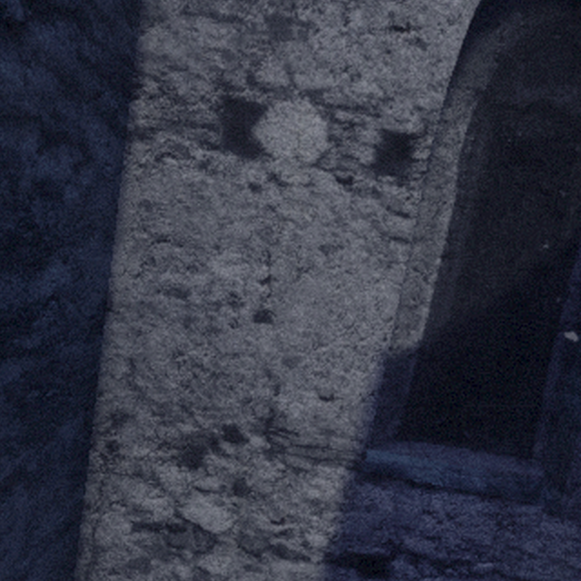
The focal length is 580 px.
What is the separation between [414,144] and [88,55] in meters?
1.40

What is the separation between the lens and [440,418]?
3.18 m

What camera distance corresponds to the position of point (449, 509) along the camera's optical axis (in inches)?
112

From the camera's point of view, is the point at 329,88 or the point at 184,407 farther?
the point at 184,407

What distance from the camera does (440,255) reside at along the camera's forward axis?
3133mm

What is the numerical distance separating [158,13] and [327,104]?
0.85 meters

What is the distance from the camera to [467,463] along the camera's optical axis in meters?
3.17

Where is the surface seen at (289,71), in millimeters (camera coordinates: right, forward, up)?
(26, 2869, 994)

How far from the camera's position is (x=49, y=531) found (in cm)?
285

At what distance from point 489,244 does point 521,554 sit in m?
1.69

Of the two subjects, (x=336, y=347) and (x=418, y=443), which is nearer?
(x=336, y=347)

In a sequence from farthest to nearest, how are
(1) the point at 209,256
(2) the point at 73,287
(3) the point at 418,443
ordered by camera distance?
(3) the point at 418,443 > (1) the point at 209,256 > (2) the point at 73,287

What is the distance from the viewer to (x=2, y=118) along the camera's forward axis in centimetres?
215

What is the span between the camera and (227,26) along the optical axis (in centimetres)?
290

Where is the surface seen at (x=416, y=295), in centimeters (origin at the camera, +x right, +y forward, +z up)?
(71, 317, -3)

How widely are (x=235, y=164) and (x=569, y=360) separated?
2058mm

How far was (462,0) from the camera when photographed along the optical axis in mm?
2724

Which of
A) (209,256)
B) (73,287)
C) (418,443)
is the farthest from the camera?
(418,443)

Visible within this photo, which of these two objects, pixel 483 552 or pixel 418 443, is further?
pixel 418 443

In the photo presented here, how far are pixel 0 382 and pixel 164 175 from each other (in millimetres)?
1200

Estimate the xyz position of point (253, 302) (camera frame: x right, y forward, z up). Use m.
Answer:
(-0.16, 2.96, -0.07)

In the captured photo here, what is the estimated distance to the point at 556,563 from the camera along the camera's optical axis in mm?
2770

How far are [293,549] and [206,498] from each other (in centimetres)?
53
